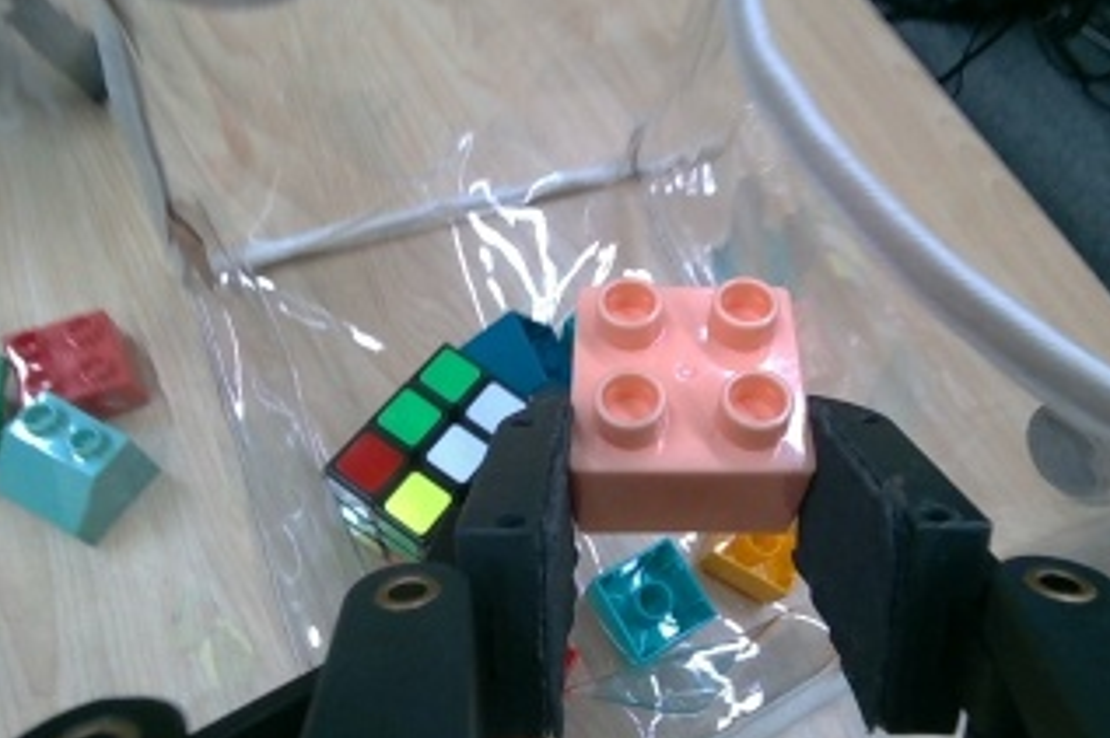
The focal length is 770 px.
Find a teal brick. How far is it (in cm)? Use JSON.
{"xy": [649, 603], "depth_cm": 26.0}
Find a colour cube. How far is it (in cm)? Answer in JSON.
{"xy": [418, 445], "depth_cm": 22.5}
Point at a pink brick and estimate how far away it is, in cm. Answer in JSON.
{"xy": [688, 407], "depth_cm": 9.2}
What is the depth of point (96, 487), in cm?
23.3
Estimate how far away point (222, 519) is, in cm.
26.0
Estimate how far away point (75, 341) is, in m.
0.253
